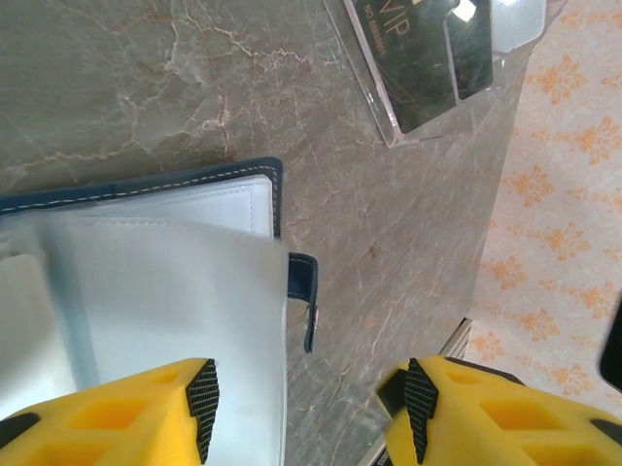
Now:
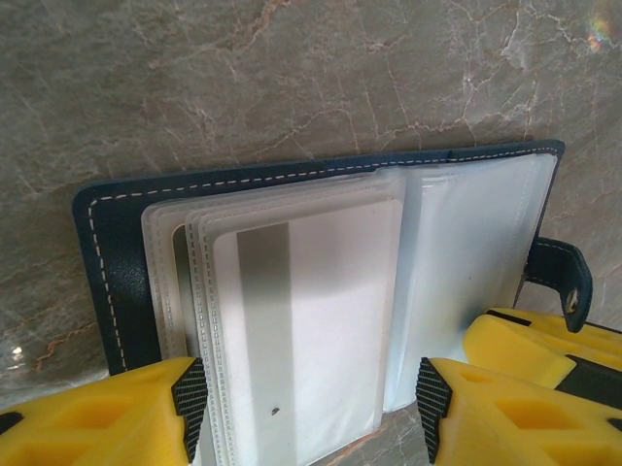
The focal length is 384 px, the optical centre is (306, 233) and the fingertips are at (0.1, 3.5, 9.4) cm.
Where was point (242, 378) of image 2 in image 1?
out of view
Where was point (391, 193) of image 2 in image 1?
[10, 249]
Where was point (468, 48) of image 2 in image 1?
[113, 62]
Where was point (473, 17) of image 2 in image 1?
[108, 27]
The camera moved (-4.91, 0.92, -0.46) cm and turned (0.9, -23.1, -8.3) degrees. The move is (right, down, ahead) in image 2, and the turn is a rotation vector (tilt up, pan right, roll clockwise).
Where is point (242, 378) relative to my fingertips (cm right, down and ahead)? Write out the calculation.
Match in image 1: out of view, so can't triangulate
Depth by eye ≈ 10.3 cm
Right of the camera = (x - centre x) · depth / focal length = (242 - 306) · 10.3 / 384 = -1.7 cm
Down from the camera = (y - centre y) · depth / focal length = (378 - 233) · 10.3 / 384 = 3.9 cm
From the fingertips = (right, down, depth) - fingertips = (-1.7, 3.9, 10.3) - (0.1, 3.5, 9.4) = (-1.8, 0.4, 0.9) cm
Between the fingers? maybe
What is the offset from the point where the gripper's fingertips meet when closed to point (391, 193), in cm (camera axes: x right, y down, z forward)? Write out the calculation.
Match in image 1: (10, 249)
Lens distortion: small
With the camera's turn undone = (10, 249) rotated by (-0.9, 23.1, 8.3) degrees = (206, 227)
Parallax in x = 206 - 391 = -185 px
Pixels from centre = 206 - 306 = -100 px
Depth = (focal length · move right - pixels from centre · move ahead) / parallax = (384 · (-4.91) - (-100) · (-0.46)) / (-185) = (-1885.44 - 46) / (-185) = -1931.44 / (-185) = 10.4 cm
Right of the camera = (x - centre x) · depth / focal length = (391 - 306) · 10.4 / 384 = 2.3 cm
Down from the camera = (y - centre y) · depth / focal length = (193 - 233) · 10.4 / 384 = -1.1 cm
From the fingertips = (right, down, depth) - fingertips = (2.3, -1.1, 10.4) - (0.1, 3.5, 9.4) = (2.2, -4.6, 1.0) cm
Between the fingers? no
